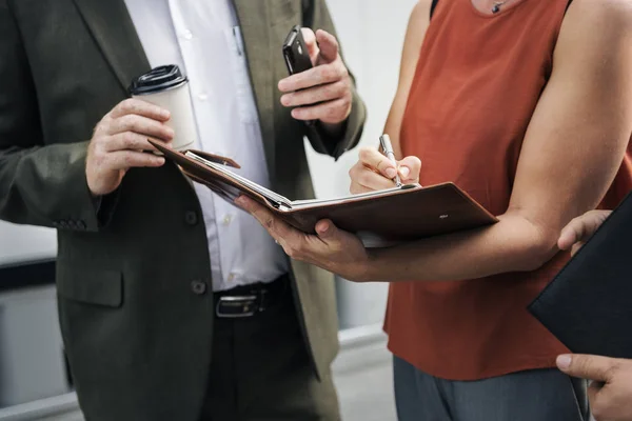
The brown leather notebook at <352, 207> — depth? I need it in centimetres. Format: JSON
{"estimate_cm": 106.6}
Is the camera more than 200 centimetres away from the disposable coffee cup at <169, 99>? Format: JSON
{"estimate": false}
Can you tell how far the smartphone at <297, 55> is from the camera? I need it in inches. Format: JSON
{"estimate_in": 52.2}
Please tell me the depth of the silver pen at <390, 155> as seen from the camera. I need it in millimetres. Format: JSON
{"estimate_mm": 1229}
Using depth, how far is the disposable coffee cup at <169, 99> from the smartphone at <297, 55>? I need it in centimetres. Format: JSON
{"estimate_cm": 20.3}
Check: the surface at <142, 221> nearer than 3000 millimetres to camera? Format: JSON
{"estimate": true}
